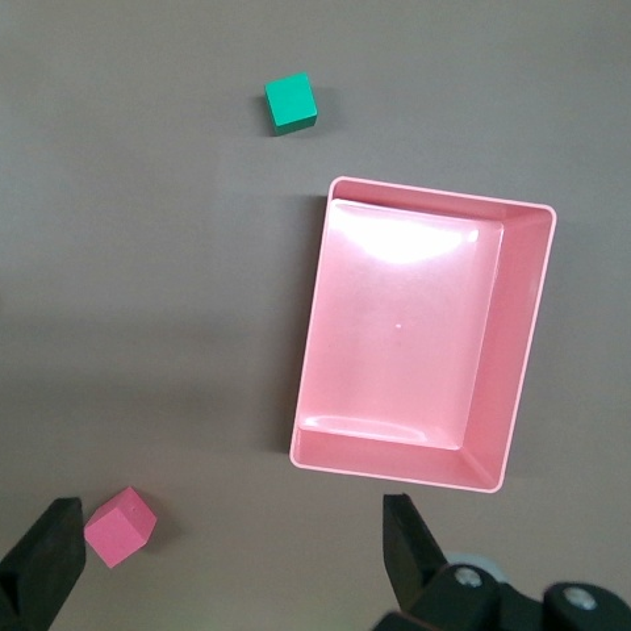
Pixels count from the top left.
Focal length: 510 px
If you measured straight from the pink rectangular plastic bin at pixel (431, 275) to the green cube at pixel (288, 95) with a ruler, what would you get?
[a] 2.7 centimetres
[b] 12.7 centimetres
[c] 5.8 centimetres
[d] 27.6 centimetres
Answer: d
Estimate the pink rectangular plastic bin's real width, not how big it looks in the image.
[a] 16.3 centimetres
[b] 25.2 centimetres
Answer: b
